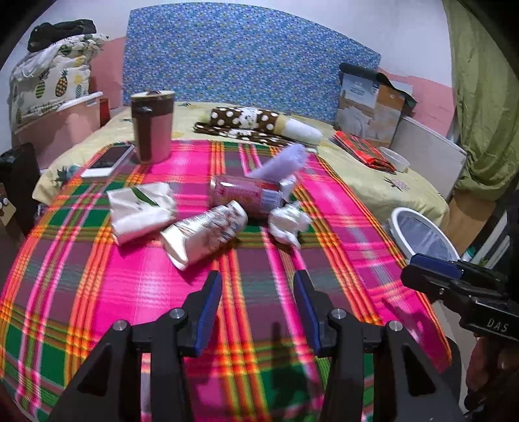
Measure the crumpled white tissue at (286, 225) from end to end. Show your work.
True size: about 5.1 cm
Endpoints: (279, 242), (297, 202)
Size in pixels = sqrt((297 - 279)^2 + (242 - 202)^2) = 44 px
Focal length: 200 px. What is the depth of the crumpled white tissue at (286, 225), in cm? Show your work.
Depth = focal length * true size / size in pixels = 200 * 5.1 / 44 = 23.2 cm
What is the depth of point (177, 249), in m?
0.157
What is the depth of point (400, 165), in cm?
96.3
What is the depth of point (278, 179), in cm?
24.7
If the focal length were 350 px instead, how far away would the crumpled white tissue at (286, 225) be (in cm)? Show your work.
Depth = focal length * true size / size in pixels = 350 * 5.1 / 44 = 40.6 cm
